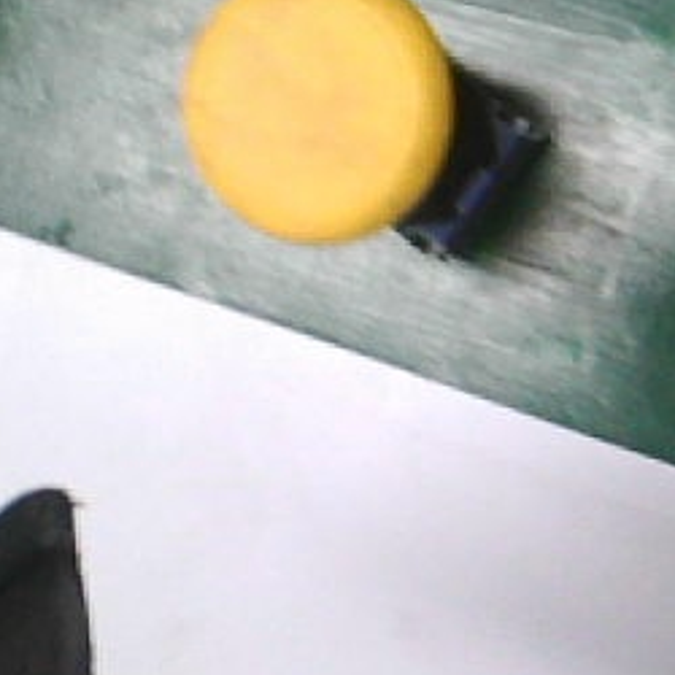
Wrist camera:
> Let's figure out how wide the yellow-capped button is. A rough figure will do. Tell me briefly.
Somewhere near 4 cm.
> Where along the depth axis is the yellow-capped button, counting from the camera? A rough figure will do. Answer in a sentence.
It's roughly 18 cm from the lens.
